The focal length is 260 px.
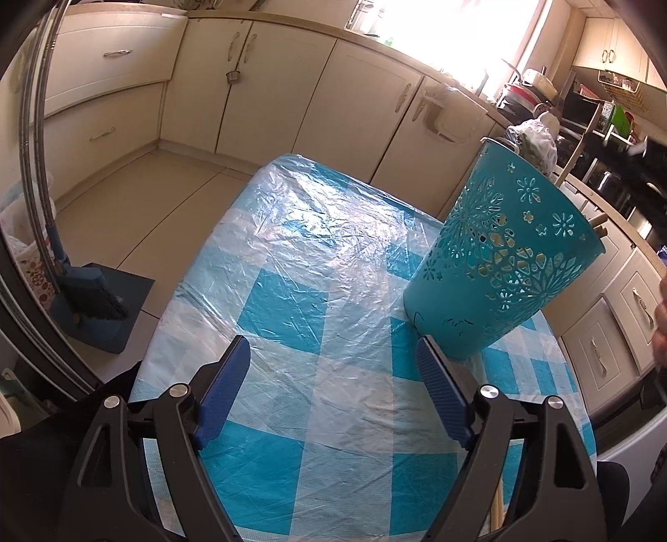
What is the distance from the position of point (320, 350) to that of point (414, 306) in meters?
0.10

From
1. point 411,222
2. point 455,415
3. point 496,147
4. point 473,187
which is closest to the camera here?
point 455,415

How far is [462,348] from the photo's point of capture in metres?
0.19

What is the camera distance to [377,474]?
4.35 inches

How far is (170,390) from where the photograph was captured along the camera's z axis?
0.07m

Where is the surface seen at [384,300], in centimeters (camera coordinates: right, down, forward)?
(4.6, 2.6, 21.9)

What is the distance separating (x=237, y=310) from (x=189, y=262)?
0.64 metres

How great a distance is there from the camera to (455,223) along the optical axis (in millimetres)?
173

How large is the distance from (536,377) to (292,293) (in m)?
0.31

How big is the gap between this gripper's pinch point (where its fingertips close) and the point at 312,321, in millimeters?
46

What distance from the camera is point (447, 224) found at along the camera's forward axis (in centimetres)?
18.6

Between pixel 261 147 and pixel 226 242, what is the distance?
3.338 feet

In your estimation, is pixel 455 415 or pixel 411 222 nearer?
pixel 455 415

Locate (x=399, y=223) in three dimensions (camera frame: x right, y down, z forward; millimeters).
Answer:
(91, -63, 331)

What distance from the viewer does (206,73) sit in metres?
0.77

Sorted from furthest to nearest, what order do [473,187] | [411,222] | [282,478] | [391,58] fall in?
1. [391,58]
2. [411,222]
3. [473,187]
4. [282,478]

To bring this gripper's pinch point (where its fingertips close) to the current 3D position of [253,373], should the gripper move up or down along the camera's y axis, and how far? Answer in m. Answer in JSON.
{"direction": "down", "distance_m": 0.023}

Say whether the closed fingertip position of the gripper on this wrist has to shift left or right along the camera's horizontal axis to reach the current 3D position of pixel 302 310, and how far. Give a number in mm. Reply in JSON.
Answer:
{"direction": "left", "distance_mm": 20}

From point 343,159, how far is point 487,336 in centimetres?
101.1

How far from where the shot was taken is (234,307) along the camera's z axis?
0.16 metres

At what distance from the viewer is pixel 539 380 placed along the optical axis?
0.22 meters

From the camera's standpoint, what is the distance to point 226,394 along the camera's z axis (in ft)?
0.28

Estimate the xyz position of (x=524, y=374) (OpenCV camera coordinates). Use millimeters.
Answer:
(225, 121, 218)

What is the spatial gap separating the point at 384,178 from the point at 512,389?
1013 mm

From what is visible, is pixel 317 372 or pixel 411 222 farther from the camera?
pixel 411 222

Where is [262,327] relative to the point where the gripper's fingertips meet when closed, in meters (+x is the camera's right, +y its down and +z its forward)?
(-0.043, 0.001, 0.025)

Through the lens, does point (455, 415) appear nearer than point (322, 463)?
Yes
